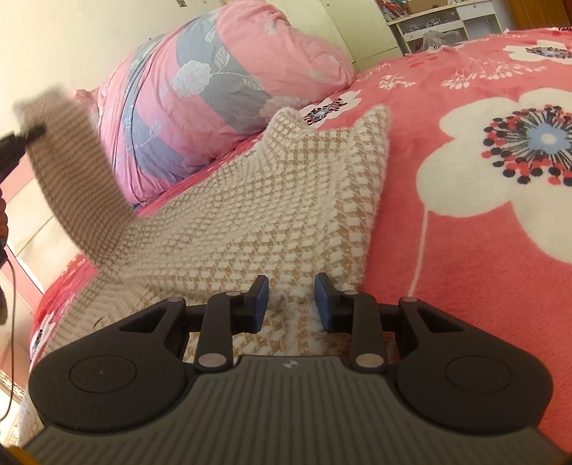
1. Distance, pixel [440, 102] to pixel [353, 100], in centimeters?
~28.6 cm
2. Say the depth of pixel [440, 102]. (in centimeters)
28.8 cm from the camera.
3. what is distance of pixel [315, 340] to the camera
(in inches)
Somewhere near 4.5 in.
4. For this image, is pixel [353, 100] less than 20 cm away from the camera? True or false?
false
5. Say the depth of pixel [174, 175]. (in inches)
It's roughly 30.7 in from the lens.
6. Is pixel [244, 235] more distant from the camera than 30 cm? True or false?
false
